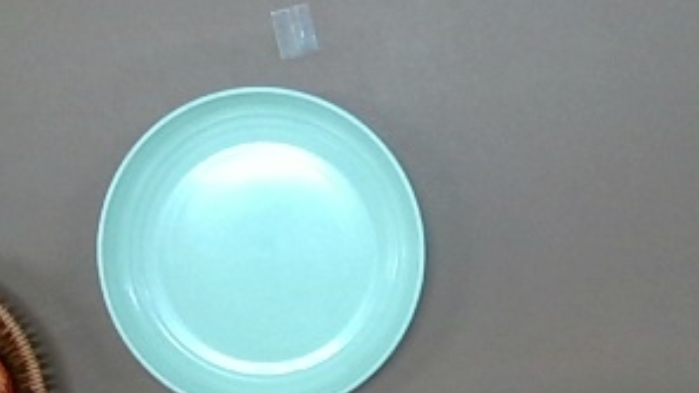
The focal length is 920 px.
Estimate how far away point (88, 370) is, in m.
0.585
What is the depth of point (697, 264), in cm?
55.8
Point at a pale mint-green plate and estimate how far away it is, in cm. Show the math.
Pixel: (260, 250)
Opposite edges: (97, 251), (424, 251)
Apparent size = 424 - 97 = 327 px
Physical size ≈ 19.7 cm
Distance from the camera = focal length * physical size / apparent size = 920 * 19.7 / 327 = 55.4 cm
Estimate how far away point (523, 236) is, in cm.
56.3
